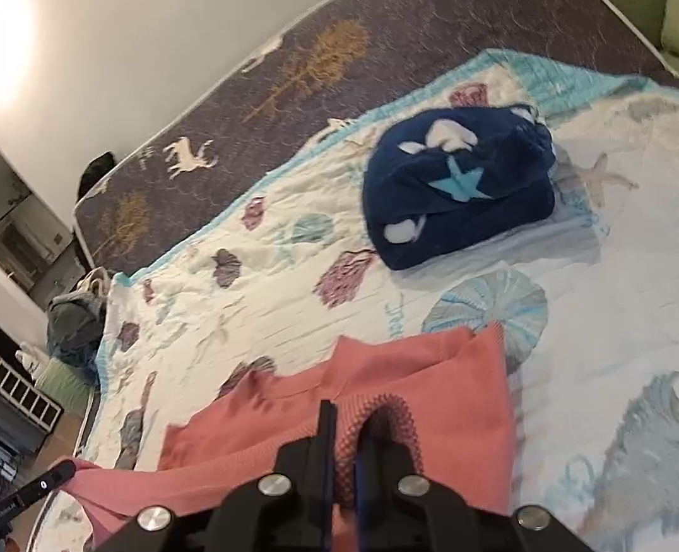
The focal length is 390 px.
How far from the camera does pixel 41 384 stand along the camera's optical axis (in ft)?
3.661

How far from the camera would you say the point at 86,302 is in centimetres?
122.5

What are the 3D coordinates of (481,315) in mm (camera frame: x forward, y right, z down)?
(294, 113, 30)

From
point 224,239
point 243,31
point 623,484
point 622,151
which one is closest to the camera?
point 623,484

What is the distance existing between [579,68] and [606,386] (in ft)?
2.367

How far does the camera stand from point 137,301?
48.69 inches

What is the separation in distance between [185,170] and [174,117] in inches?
11.48

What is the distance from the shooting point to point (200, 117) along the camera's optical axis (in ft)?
4.018

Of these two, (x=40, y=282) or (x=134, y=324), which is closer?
(x=134, y=324)

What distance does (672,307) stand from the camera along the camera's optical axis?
201mm

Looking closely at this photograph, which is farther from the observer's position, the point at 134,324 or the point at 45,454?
the point at 45,454

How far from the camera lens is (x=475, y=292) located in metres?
0.318

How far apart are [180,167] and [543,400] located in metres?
1.327

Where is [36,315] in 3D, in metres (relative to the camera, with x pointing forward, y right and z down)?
(2.490, -2.513, 0.262)

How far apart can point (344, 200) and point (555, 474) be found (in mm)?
674

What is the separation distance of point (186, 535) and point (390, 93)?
3.059ft

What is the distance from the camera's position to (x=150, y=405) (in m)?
0.683

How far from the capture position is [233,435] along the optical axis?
1.163 ft

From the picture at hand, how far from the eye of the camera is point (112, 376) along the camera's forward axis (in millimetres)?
1121

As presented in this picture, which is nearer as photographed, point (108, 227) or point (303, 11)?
point (303, 11)

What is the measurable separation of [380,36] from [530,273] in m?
0.858

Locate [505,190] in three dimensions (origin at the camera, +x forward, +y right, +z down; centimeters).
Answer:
(31.3, 14.4, -7.7)

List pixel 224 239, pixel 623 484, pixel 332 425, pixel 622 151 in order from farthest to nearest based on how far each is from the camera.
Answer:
pixel 224 239
pixel 622 151
pixel 623 484
pixel 332 425
